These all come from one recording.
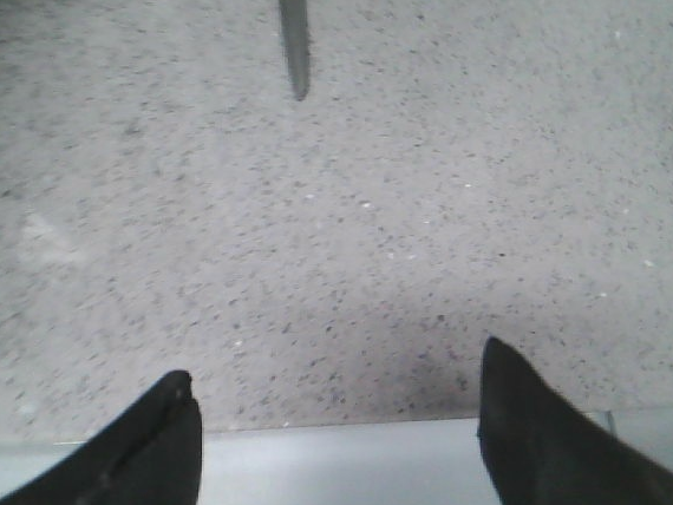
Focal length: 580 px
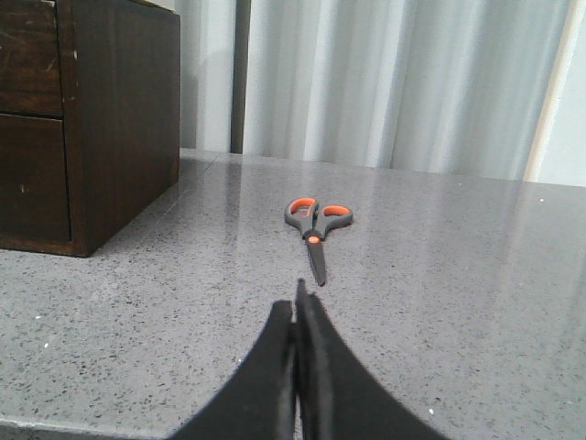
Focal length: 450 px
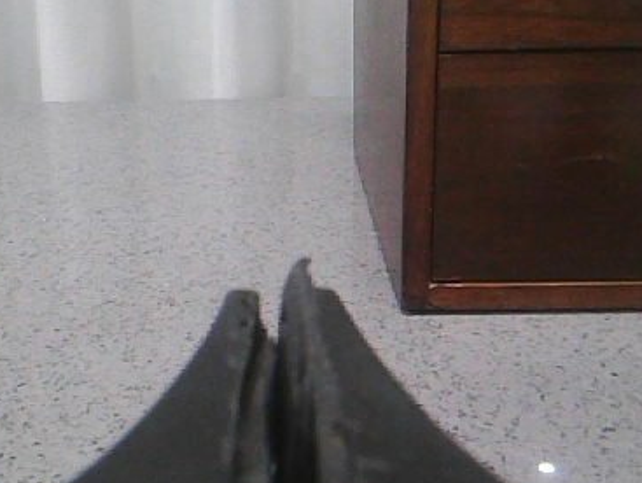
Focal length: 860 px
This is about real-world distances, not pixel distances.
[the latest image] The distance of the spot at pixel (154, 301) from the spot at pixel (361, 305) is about 10 cm.
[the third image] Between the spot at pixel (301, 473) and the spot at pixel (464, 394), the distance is 25 cm.
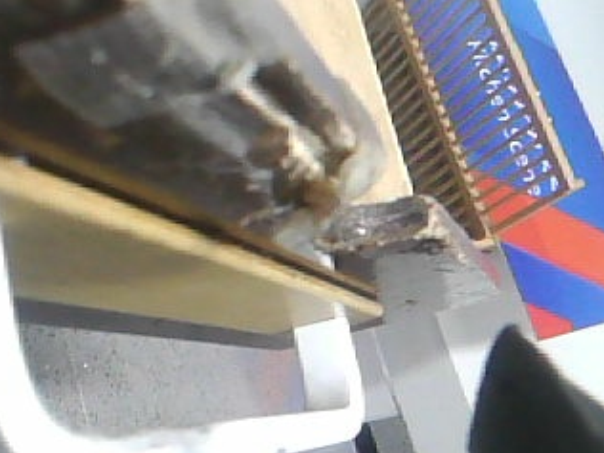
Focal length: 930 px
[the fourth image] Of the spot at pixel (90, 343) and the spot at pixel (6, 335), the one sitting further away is the spot at pixel (90, 343).
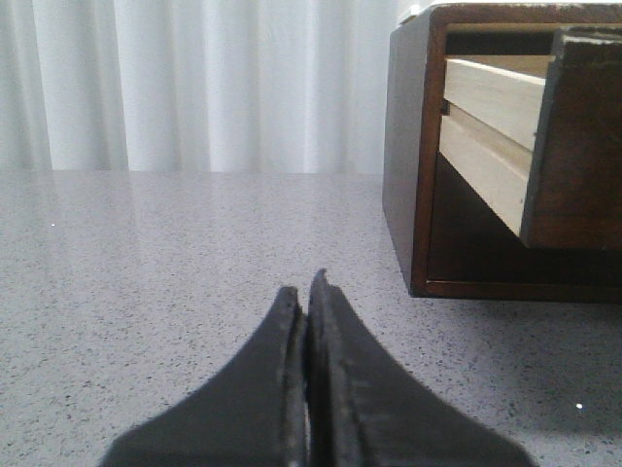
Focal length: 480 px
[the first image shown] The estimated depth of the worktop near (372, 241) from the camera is 28 cm.
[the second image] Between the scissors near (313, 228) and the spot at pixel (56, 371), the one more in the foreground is the spot at pixel (56, 371).
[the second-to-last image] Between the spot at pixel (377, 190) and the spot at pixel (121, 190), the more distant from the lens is the spot at pixel (377, 190).
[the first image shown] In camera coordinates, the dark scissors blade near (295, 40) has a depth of 31 cm.
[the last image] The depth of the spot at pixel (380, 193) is 68 cm.
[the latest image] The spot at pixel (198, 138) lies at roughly 79 cm from the camera.
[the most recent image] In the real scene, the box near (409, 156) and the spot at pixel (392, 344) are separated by 16 cm, point to point.
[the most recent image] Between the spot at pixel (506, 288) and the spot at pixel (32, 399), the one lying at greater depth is the spot at pixel (506, 288).
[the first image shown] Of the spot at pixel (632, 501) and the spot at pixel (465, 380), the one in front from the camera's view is the spot at pixel (632, 501).
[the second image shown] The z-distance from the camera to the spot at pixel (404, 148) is 81 cm.
